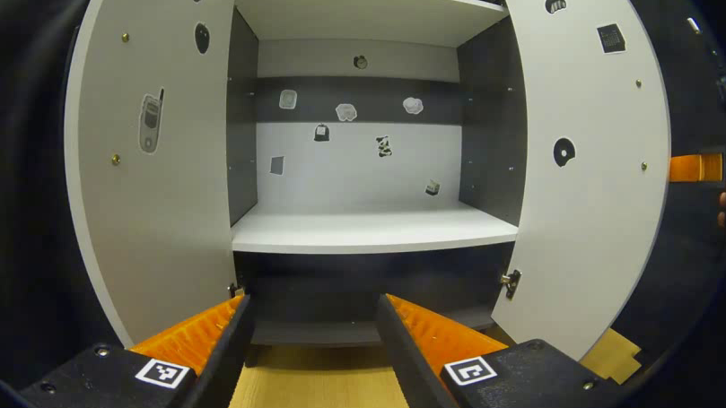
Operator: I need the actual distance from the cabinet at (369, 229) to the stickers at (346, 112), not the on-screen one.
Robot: Around 32.0 centimetres.
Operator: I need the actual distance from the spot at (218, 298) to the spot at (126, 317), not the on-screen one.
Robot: Around 18.6 centimetres.
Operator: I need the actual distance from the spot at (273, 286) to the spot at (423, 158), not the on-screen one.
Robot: Around 47.8 centimetres.
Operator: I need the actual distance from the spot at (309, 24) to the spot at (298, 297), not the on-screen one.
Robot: Around 64.3 centimetres.
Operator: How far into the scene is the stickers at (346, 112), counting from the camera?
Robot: Around 61.8 centimetres.
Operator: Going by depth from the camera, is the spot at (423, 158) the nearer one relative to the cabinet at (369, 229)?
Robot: No.
